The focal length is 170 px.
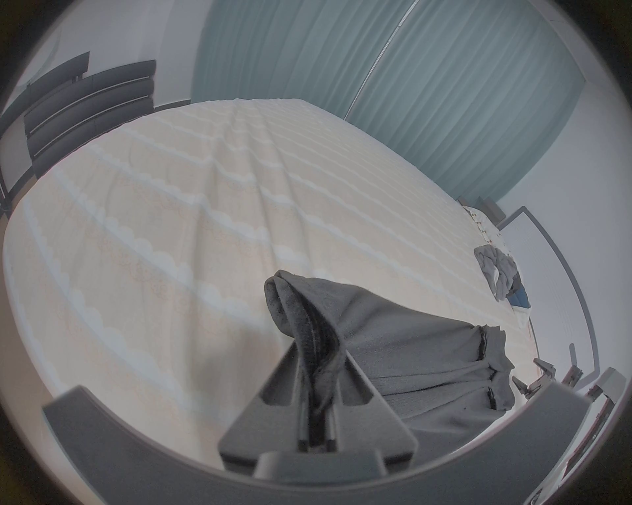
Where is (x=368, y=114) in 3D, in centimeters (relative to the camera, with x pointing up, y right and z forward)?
(110.6, 42.9, 109.0)

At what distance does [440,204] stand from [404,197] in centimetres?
38.4

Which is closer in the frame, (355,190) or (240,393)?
(240,393)

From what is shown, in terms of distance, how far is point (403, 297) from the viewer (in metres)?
0.219

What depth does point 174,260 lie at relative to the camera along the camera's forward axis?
12.5 cm

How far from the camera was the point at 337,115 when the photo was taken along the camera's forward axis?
1154mm

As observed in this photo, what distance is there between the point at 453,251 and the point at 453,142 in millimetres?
1347

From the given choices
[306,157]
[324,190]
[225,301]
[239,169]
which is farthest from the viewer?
[306,157]

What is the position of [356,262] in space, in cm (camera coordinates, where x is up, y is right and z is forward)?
(-1.3, 5.5, 22.0)

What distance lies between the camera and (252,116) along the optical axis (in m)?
0.386

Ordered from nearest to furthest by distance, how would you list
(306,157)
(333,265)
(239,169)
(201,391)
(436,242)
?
(201,391)
(333,265)
(239,169)
(306,157)
(436,242)

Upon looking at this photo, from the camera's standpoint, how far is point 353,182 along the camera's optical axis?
354mm

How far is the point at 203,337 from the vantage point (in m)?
0.107

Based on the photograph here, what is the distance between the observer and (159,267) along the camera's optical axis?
11.6cm

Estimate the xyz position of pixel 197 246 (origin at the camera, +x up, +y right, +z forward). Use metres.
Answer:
(0.006, -0.110, 0.141)

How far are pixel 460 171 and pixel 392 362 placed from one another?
183.9 centimetres

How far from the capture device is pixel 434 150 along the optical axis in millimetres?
1130

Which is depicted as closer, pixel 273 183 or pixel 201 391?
pixel 201 391

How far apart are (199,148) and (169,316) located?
27.3 cm

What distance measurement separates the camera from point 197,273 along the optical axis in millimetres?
128

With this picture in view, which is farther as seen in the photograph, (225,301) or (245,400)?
(225,301)

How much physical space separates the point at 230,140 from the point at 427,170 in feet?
5.424

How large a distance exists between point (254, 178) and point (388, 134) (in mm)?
1465
